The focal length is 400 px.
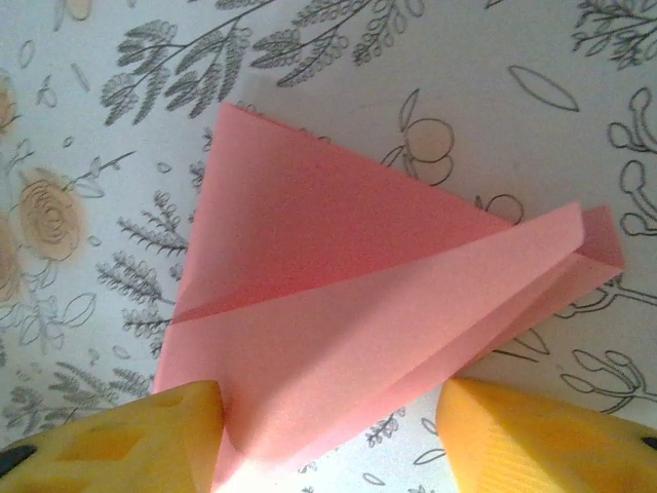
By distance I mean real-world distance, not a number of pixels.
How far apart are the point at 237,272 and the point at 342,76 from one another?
0.052 metres

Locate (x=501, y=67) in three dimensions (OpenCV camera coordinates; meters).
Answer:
(0.031, -0.033, 0.073)

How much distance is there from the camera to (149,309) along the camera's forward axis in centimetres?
12.0

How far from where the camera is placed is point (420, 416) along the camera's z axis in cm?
9.5

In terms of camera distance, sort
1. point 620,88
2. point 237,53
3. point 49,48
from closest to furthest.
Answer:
1. point 620,88
2. point 237,53
3. point 49,48

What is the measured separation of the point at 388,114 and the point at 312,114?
1.7cm

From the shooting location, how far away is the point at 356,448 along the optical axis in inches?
4.08

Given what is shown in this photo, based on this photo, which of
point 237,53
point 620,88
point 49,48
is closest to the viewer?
point 620,88

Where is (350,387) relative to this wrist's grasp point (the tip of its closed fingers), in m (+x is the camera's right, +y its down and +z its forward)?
(0.003, -0.003, -0.001)

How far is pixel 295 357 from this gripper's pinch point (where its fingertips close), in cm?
1.4

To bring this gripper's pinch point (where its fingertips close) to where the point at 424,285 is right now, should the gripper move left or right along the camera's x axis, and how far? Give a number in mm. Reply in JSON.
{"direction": "right", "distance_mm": 18}

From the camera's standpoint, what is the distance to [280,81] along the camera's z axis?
8.9 centimetres

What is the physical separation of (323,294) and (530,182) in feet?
0.158

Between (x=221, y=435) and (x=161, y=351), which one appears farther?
(x=161, y=351)

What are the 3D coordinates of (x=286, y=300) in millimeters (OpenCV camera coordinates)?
(-11, 13, 95)

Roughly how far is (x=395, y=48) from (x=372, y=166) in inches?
0.92

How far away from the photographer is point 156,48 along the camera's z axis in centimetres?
9.9

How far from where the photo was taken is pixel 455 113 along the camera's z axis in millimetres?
78

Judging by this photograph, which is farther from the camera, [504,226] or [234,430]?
[234,430]

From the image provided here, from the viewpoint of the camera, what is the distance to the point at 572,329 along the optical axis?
3.09 inches

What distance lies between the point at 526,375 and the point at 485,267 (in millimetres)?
26

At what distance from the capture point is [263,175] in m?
0.093

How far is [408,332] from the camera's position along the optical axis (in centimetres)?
8.5

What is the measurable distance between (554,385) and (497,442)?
0.072ft

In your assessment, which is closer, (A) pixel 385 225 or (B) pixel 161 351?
(A) pixel 385 225

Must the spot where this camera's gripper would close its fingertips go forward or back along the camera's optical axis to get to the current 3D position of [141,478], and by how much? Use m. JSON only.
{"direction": "back", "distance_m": 0.036}

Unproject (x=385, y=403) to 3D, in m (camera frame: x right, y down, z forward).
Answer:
(0.013, 0.037, 0.095)
